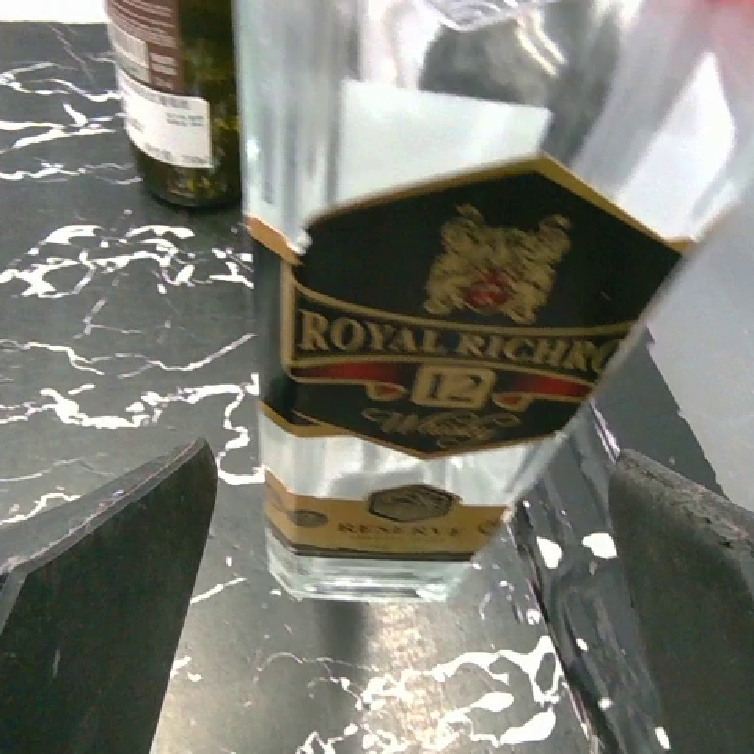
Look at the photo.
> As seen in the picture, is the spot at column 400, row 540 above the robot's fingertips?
no
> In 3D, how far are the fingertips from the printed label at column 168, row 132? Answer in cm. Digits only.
29.6
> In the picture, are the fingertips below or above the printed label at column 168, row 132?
below
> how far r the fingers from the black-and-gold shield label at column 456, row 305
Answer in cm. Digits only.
5.3
